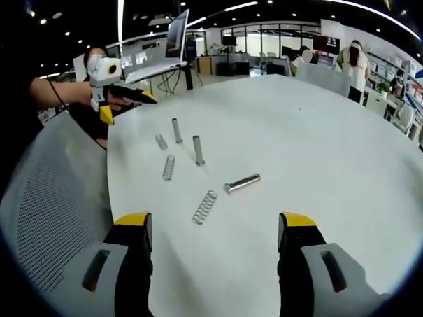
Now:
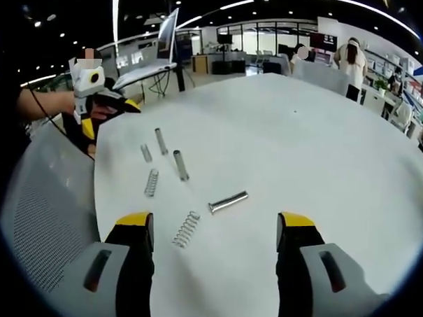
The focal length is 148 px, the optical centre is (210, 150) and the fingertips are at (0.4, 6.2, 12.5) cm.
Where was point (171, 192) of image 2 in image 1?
[188, 176]
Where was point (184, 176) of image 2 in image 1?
[200, 161]
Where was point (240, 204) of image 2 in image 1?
[254, 186]
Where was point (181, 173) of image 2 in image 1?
[197, 158]
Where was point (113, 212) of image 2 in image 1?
[128, 198]
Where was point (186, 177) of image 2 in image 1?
[202, 162]
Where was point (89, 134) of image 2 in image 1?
[108, 120]
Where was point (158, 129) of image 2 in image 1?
[175, 119]
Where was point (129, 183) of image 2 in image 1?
[145, 169]
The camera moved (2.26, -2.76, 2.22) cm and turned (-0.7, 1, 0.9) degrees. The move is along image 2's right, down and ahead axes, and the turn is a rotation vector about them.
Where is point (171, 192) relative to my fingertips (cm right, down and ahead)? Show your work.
Same point in image 1: (188, 176)
Lens distortion: too large to triangulate
Depth ≈ 23.3 cm
Right of the camera ≈ -6.4 cm
Down from the camera ≈ 7.0 cm
Offset = (right, down, depth) - fingertips = (-6.4, 7.0, 23.3) - (0.4, 6.2, 12.5) = (-6.8, 0.8, 10.8) cm
Between the fingers? no
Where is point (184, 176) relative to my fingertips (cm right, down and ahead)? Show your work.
Same point in image 1: (200, 161)
Lens distortion: small
Corrected for the turn = (200, 161) rotated by (0.7, -1, -0.9) degrees = (198, 159)
Shift in y = 159 - 176 = -17 px
Pixels from centre = 159 - 150 = 9 px
Depth = (focal length × move down - pixels from centre × move ahead) / shift = (148 × (-2.76) - 9 × 2.22) / (-17) = (-408.48 - 19.98) / (-17) = -428.46 / (-17) = 25.2 cm
Right of the camera = (x - centre x) × depth / focal length = (184 - 210) × 25.2 / 148 = -4.4 cm
Down from the camera = (y - centre y) × depth / focal length = (176 - 150) × 25.2 / 148 = 4.4 cm
Offset = (right, down, depth) - fingertips = (-4.4, 4.4, 25.2) - (0.4, 6.2, 12.5) = (-4.8, -1.8, 12.7) cm
Between the fingers? no
